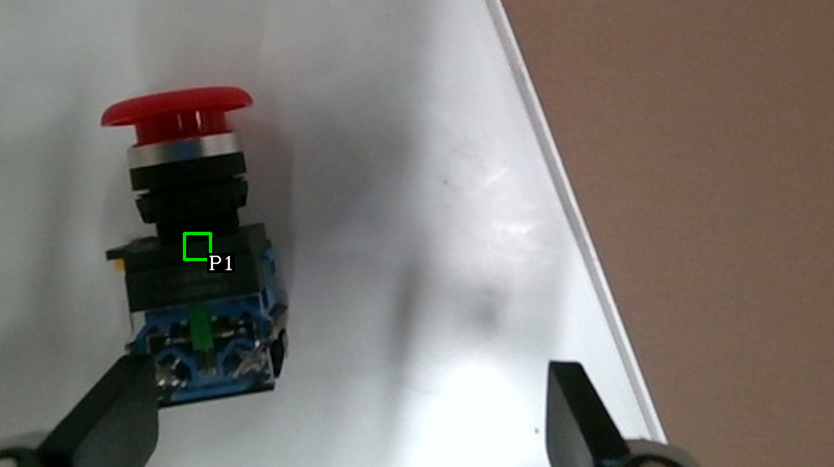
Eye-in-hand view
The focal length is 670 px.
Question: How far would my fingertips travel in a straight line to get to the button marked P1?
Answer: 2.1 inches

